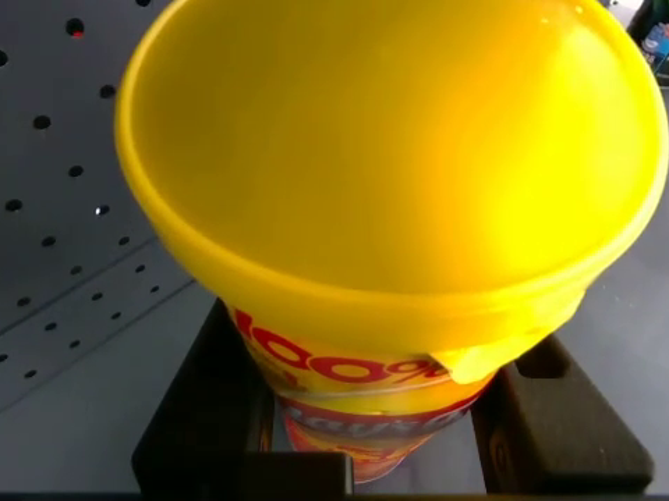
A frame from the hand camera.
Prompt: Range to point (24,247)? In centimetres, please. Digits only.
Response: 18.7

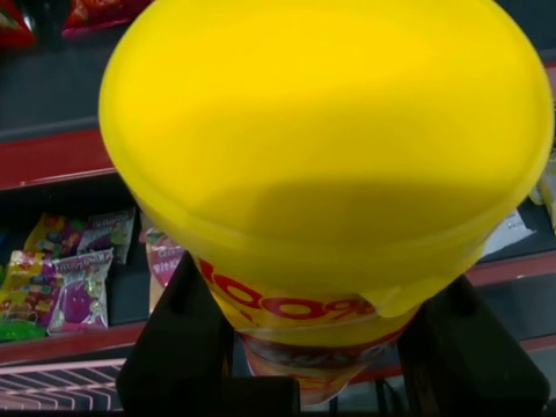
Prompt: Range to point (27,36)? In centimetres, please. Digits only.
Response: 43.7

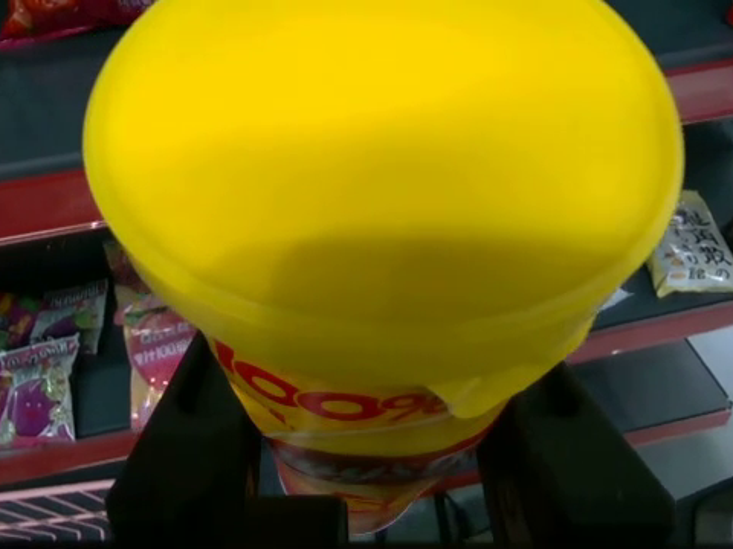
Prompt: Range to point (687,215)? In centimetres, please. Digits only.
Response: 83.6

